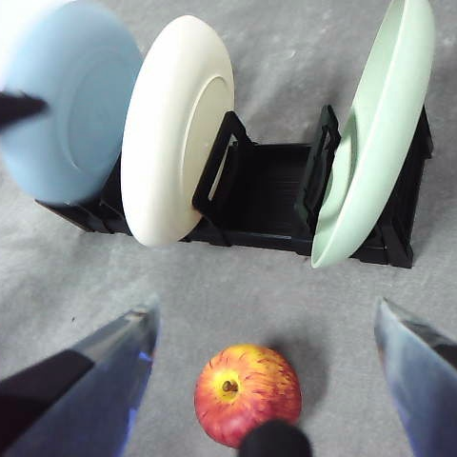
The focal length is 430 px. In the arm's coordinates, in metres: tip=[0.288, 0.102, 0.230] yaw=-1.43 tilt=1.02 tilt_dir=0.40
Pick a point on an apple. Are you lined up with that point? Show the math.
Apple: pixel (247, 387)
Where the gripper would land if lowered straight down: (387, 428)
Gap right in the picture: about -0.078 m
Gap up in the picture: about 0.019 m
Picture right, in the arm's axes = (cos(yaw), sin(yaw)) = (cos(-1.43), sin(-1.43)) = (0.140, -0.990)
Picture up, in the arm's axes = (-sin(yaw), cos(yaw)) = (0.990, 0.140)
Move = gap right * picture right + gap up * picture up = -0.078 * (0.140, -0.990) + 0.019 * (0.990, 0.140) = (0.008, 0.080) m
New position = tip + move = (0.288, 0.102) + (0.008, 0.080) = (0.296, 0.182) m
Distance to move = sqrt(0.008^2 + 0.080^2) = 0.080 m
Lined up (within 0.02 m)? 0.080 >= 0.02, so no
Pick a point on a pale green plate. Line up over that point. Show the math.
Pale green plate: pixel (390, 92)
Where the gripper would land if lowered straight down: (387, 428)
Gap right in the picture: about 0.051 m
Gap up in the picture: about 0.122 m
Picture right, in the arm's axes = (cos(yaw), sin(yaw)) = (cos(-1.43), sin(-1.43)) = (0.140, -0.990)
Picture up, in the arm's axes = (-sin(yaw), cos(yaw)) = (0.990, 0.140)
Move = gap right * picture right + gap up * picture up = 0.051 * (0.140, -0.990) + 0.122 * (0.990, 0.140) = (0.128, -0.033) m
New position = tip + move = (0.288, 0.102) + (0.128, -0.033) = (0.416, 0.069) m
Distance to move = sqrt(0.128^2 + (-0.033)^2) = 0.132 m
Lined up to begin with (within 0.02 m)? 0.132 >= 0.02, so no
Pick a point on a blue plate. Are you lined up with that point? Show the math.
Blue plate: pixel (77, 61)
Where the gripper would land if lowered straight down: (387, 428)
Gap right in the picture: about -0.180 m
Gap up in the picture: about 0.259 m
Picture right, in the arm's axes = (cos(yaw), sin(yaw)) = (cos(-1.43), sin(-1.43)) = (0.140, -0.990)
Picture up, in the arm's axes = (-sin(yaw), cos(yaw)) = (0.990, 0.140)
Move = gap right * picture right + gap up * picture up = -0.180 * (0.140, -0.990) + 0.259 * (0.990, 0.140) = (0.231, 0.214) m
New position = tip + move = (0.288, 0.102) + (0.231, 0.214) = (0.519, 0.316) m
Distance to move = sqrt(0.231^2 + 0.214^2) = 0.315 m
Lined up (within 0.02 m)? 0.315 >= 0.02, so no
